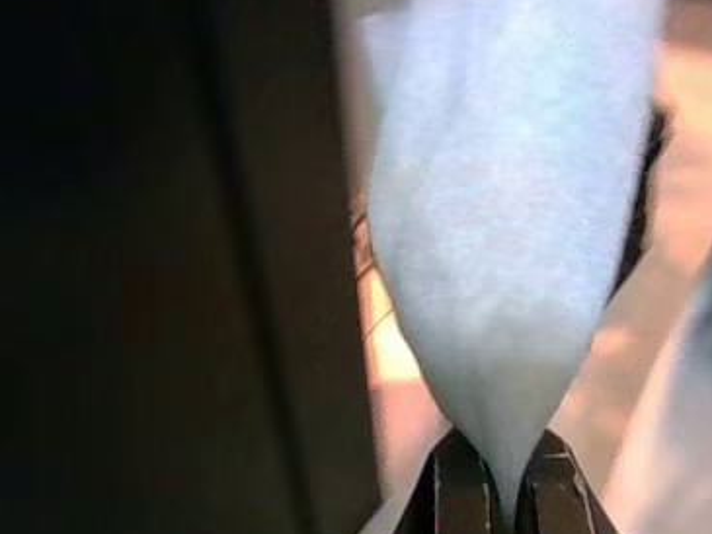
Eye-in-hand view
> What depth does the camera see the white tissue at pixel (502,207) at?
Around 0.097 meters.
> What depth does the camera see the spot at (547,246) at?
Around 0.092 meters.
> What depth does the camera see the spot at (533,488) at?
Around 0.079 meters.
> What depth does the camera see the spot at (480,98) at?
Around 0.109 meters.
